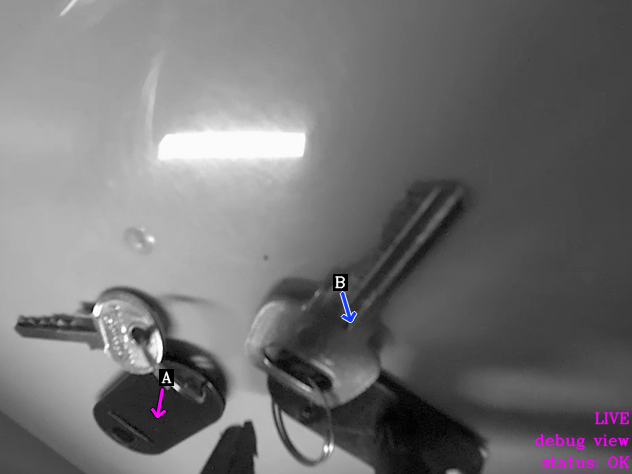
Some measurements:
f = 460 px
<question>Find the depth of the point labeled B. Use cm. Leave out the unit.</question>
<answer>8.3</answer>
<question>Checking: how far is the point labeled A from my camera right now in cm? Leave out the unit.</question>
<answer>11.9</answer>
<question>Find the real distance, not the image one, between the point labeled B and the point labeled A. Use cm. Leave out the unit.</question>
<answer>6.5</answer>
